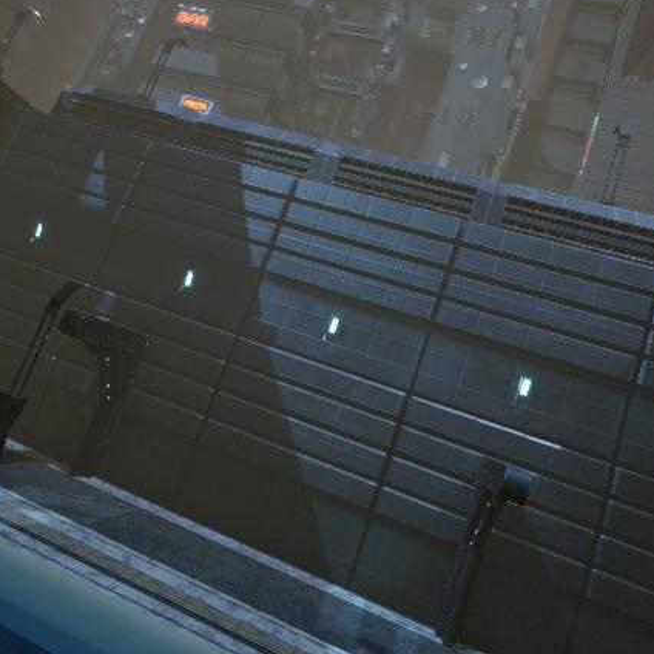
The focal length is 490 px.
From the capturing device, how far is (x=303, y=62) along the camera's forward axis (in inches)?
1241

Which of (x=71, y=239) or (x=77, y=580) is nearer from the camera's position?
(x=77, y=580)

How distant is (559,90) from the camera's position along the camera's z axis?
1242 inches

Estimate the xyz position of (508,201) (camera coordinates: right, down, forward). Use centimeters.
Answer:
(610, -424, 1636)

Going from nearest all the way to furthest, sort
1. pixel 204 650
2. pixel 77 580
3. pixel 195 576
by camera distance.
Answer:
pixel 204 650 → pixel 77 580 → pixel 195 576

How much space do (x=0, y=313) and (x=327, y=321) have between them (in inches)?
481

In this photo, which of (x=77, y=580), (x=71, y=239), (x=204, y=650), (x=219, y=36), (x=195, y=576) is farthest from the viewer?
(x=219, y=36)

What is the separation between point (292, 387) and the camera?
627 inches

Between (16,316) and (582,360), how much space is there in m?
19.3

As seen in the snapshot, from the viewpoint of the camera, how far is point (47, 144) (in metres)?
19.5

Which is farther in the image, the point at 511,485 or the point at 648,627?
the point at 648,627

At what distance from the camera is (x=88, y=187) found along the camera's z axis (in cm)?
1874

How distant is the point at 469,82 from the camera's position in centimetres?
3059

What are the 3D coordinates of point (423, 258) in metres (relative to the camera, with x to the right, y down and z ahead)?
(3.15, -2.26, 15.98)

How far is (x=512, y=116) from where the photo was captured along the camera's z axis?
30.2 meters

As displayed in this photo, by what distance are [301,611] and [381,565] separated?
3.30 m

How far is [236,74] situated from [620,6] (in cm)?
2554

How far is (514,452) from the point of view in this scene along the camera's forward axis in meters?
14.4

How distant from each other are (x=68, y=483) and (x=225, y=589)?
6.49 metres

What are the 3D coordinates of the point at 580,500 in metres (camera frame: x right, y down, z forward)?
(7.10, 4.82, 13.89)

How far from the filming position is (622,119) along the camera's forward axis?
2695 centimetres

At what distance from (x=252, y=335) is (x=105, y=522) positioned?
268 inches

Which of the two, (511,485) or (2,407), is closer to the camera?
(511,485)
